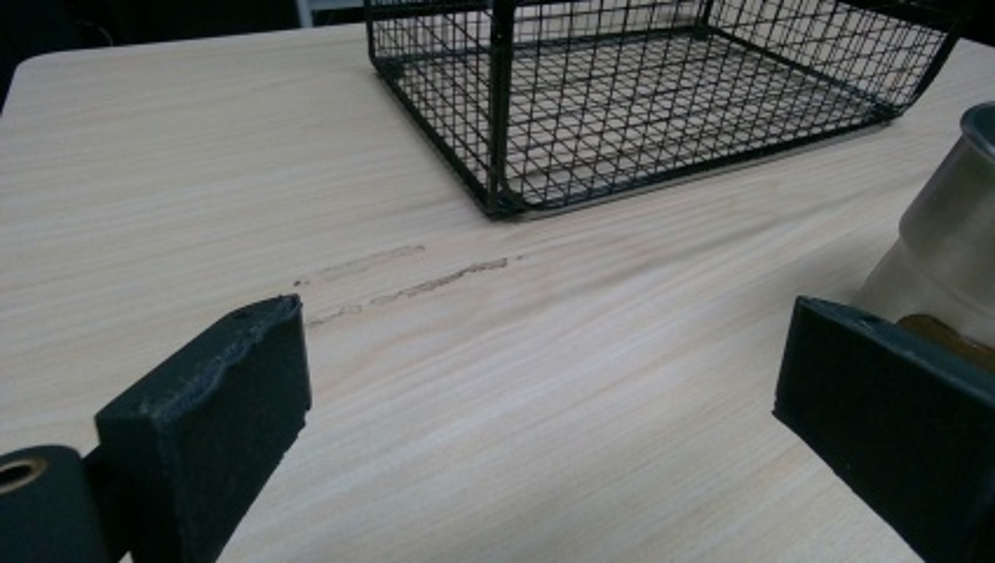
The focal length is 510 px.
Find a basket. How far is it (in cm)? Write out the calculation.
Pixel: (658, 97)
Endpoints: (407, 109), (906, 109)
Span in the image = 906 − 407 = 499 px
Physical span ≈ 34.0 cm
Distance from the camera = focal length × physical span ÷ span in the image = 510 × 34.0 ÷ 499 = 34.7 cm
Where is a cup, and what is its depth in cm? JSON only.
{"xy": [956, 235], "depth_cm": 15.2}
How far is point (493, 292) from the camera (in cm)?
21.0
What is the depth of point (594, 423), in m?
0.167
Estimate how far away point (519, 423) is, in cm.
16.6
